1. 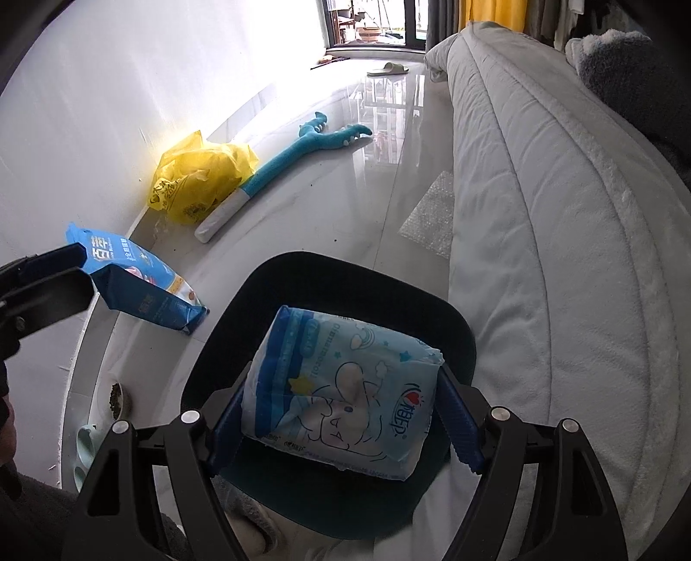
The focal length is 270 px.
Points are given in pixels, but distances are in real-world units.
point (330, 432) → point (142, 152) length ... 90 cm
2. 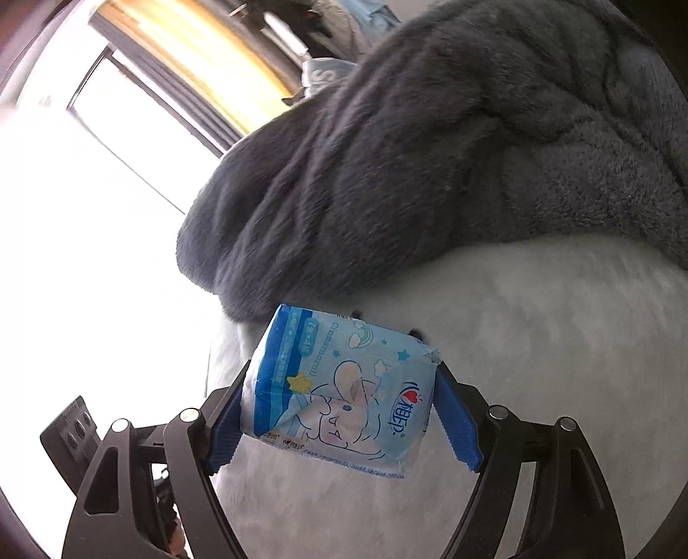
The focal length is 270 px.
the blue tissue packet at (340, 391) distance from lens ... 9 cm
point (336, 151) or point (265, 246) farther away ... point (265, 246)
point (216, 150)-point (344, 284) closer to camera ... point (344, 284)
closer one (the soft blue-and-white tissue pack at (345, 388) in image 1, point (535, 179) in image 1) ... the soft blue-and-white tissue pack at (345, 388) in image 1
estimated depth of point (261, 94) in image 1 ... 96 cm
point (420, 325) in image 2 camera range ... 19 cm
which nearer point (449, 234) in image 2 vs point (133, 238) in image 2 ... point (449, 234) in image 2
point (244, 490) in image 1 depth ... 16 cm
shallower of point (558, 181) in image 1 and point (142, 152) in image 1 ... point (558, 181) in image 1
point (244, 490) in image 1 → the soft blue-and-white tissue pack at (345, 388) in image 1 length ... 16 cm
